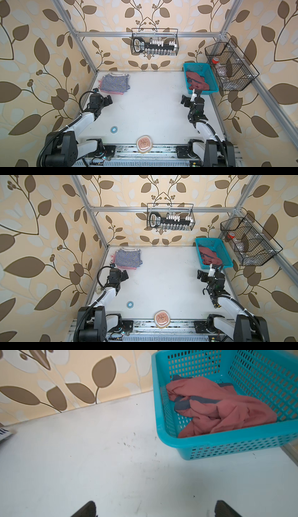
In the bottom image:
alignment offset from the gripper's centerline to the crumpled pink garment at column 221, row 409 (centimetres; use signs: + is right and down): 12.9, -3.3
the teal basket at column 230, row 439 fingertip range (centimetres): 12.0
sensor-to-crumpled pink garment at column 221, row 409 distance (centimetres): 22.5
